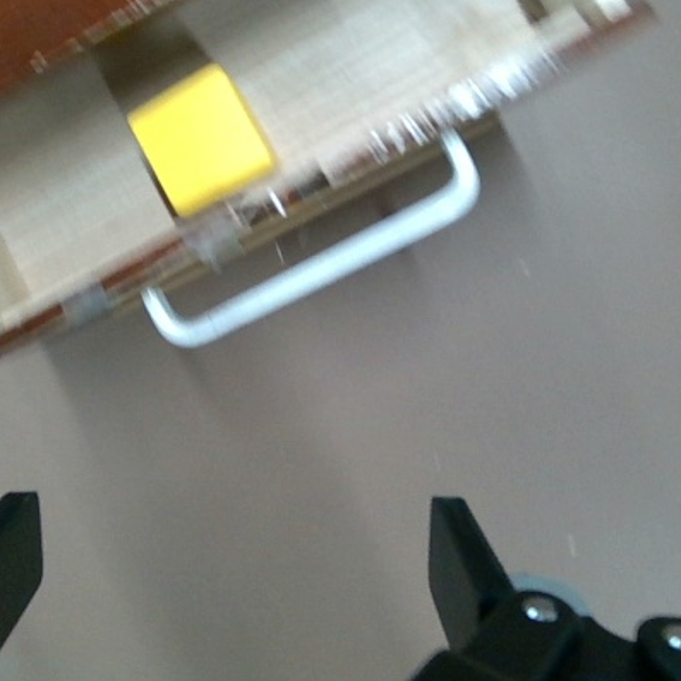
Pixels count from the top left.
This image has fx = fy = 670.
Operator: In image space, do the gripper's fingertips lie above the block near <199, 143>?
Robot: No
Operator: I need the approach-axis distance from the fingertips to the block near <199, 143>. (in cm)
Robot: About 14 cm
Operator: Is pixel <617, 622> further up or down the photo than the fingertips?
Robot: Down
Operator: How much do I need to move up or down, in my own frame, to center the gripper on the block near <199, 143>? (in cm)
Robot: 10 cm up
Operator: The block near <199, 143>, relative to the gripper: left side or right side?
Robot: Left
